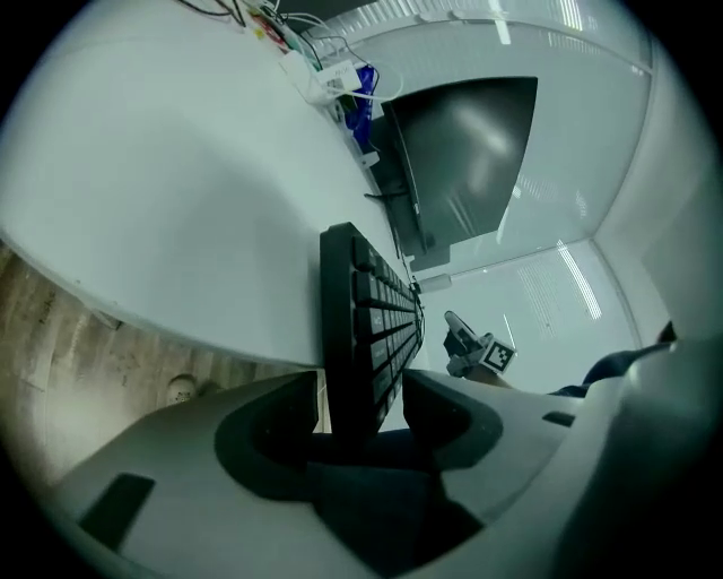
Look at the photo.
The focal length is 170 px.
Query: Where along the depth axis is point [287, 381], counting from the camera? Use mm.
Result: Looks like 71 mm.
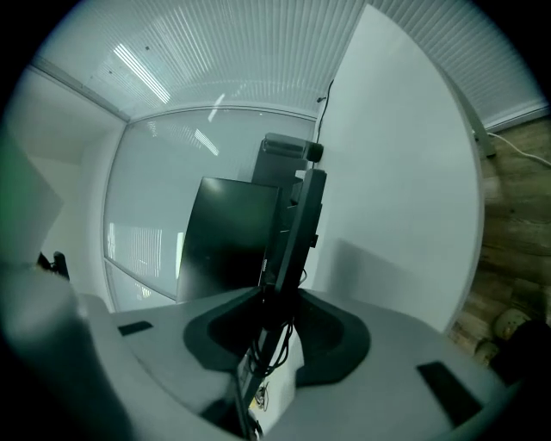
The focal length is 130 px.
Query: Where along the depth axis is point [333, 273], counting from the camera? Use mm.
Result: Looks like 196 mm.
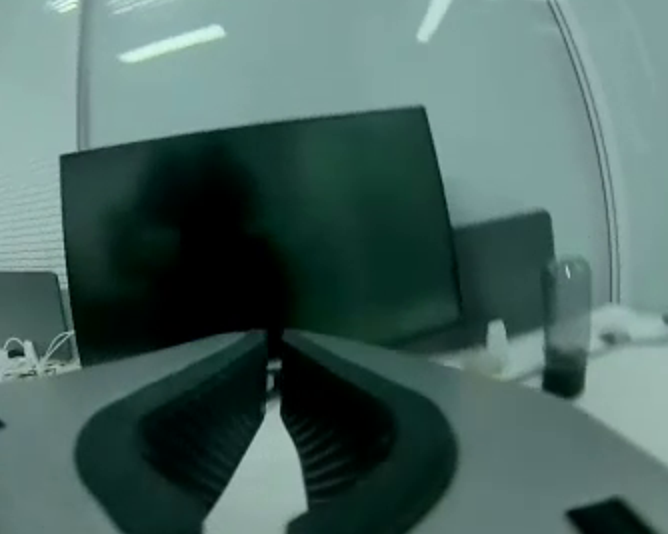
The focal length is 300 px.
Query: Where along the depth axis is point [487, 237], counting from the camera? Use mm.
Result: Looks like 557 mm.
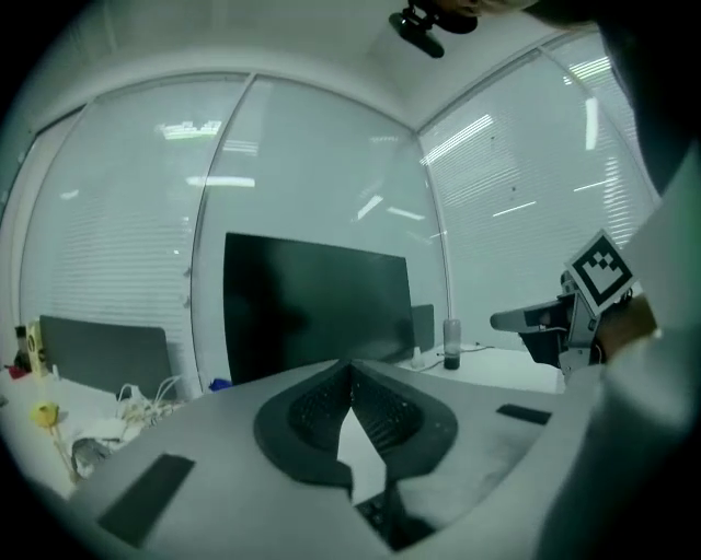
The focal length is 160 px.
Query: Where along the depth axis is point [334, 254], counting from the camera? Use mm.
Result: Looks like 445 mm.
